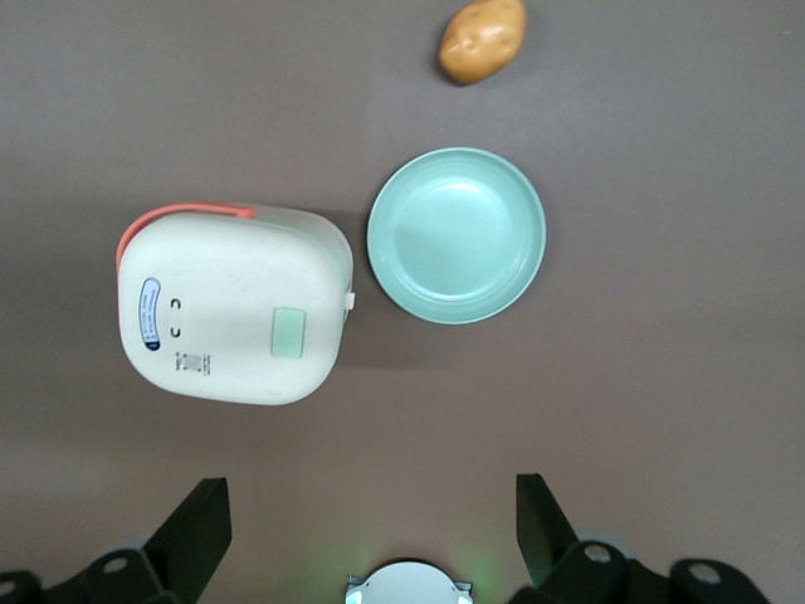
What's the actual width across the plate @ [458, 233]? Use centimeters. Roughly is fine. 20
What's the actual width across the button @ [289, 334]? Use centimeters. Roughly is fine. 3
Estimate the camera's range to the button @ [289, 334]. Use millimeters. 407
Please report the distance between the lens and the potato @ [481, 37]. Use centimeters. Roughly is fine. 46
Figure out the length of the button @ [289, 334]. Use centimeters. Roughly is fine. 4
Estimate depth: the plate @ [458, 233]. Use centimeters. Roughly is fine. 56
